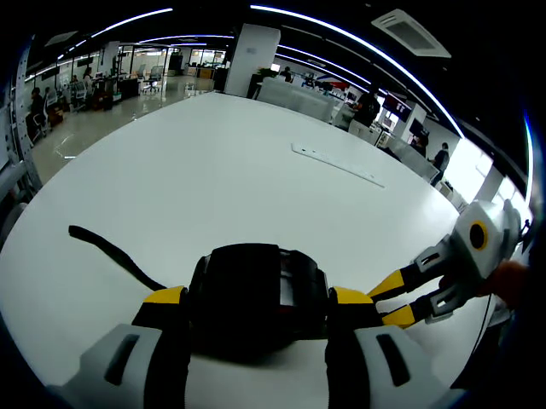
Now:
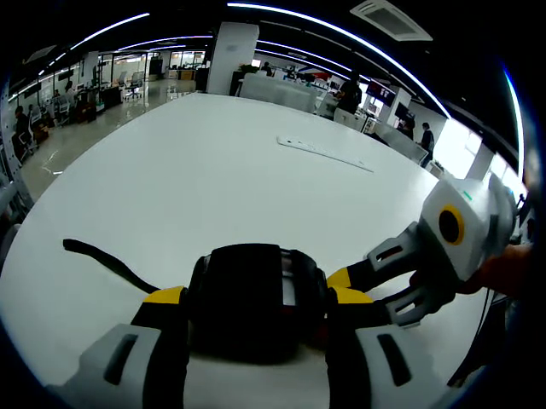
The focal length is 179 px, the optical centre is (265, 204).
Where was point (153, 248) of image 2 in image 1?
[158, 243]
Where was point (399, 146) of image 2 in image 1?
[411, 163]
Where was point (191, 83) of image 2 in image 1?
[209, 82]
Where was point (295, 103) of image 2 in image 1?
[312, 111]
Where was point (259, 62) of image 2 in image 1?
[279, 67]
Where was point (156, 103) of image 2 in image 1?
[173, 99]
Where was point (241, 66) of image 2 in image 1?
[261, 70]
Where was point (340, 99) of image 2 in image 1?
[357, 110]
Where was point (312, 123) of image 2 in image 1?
[327, 133]
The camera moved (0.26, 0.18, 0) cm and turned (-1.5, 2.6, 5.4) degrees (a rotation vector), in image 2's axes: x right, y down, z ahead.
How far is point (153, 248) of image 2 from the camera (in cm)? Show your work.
Match in image 1: (158, 243)
Lens distortion: too large to triangulate
Depth by eye ≈ 15.4 cm
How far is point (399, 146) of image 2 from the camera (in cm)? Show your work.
Match in image 1: (411, 163)
Lens distortion: too large to triangulate
Depth by eye ≈ 140.0 cm
